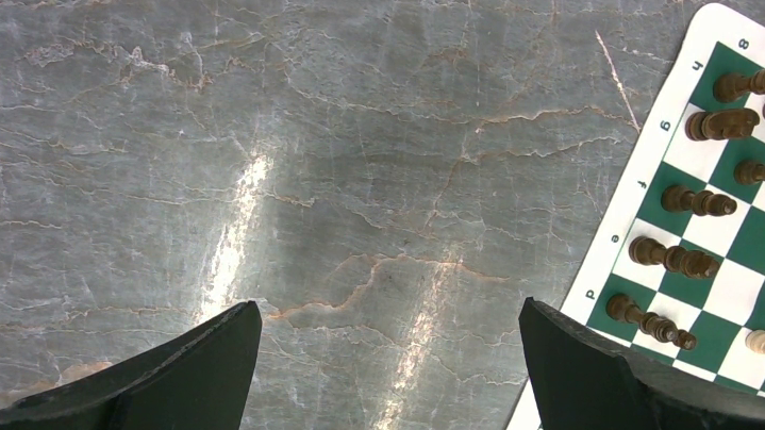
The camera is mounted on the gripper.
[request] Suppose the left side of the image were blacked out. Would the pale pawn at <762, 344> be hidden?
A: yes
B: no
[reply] B: no
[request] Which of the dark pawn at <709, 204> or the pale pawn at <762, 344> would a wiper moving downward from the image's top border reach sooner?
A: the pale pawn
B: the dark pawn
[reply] B: the dark pawn
